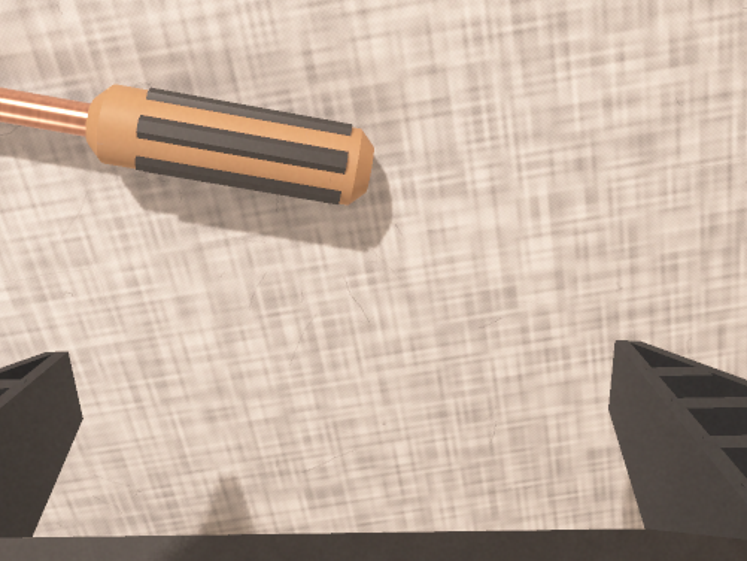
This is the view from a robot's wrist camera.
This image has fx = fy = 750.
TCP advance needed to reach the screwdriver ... 3.5cm
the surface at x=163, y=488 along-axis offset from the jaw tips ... 5.0cm
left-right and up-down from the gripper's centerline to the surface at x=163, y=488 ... left by 4.9cm and down by 6.7cm
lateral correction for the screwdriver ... left
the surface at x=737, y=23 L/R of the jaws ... right
